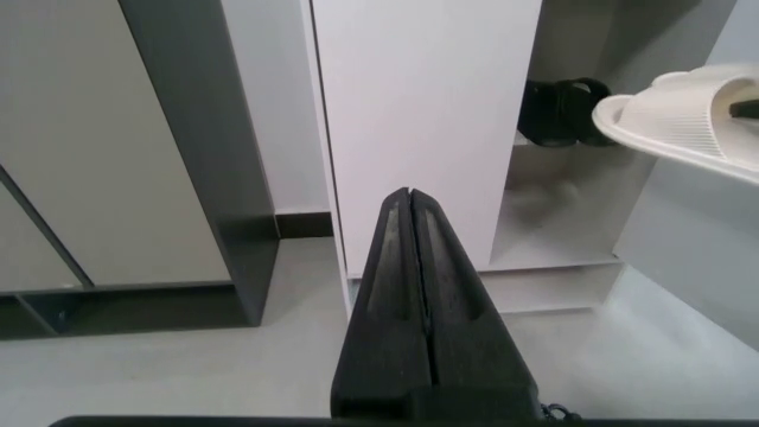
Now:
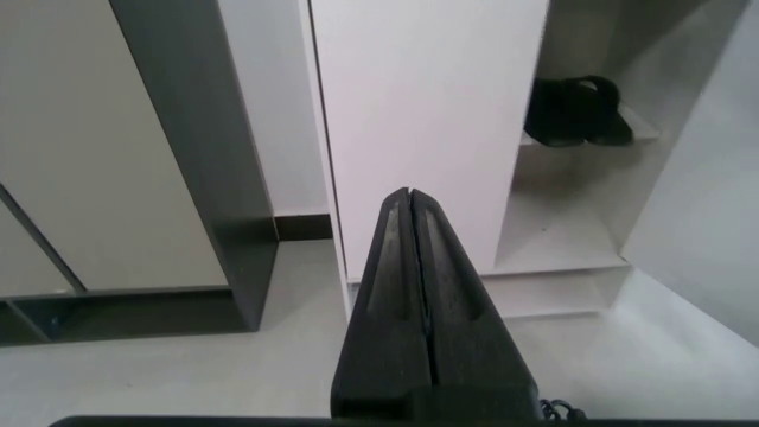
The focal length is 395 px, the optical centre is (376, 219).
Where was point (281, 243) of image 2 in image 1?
[282, 241]
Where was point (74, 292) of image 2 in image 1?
[81, 287]
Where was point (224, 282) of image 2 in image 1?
[227, 278]
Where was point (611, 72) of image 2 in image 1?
[604, 75]
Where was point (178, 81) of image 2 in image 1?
[185, 82]
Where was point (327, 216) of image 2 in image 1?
[328, 214]
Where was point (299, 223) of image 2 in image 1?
[300, 221]
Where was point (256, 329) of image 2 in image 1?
[258, 324]
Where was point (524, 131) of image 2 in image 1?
[518, 131]
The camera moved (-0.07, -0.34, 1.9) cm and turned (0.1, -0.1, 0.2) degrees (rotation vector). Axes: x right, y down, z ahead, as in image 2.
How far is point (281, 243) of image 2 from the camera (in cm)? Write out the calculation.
Match in image 1: (282, 241)
Lens distortion: small
With the camera's turn undone = (282, 241) rotated by (-0.1, 0.1, -0.2) degrees = (283, 242)
Disparity in x = 283 - 281 = 2 px, too small to triangulate
Depth: about 92.7 cm
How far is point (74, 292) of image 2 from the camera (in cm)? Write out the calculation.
Match in image 1: (81, 287)
Lens distortion: small
With the camera's turn undone = (81, 287) rotated by (-0.1, 0.1, -0.2) degrees = (82, 289)
Disparity in x = 82 - 74 = 8 px, too small to triangulate
Depth: about 64.4 cm
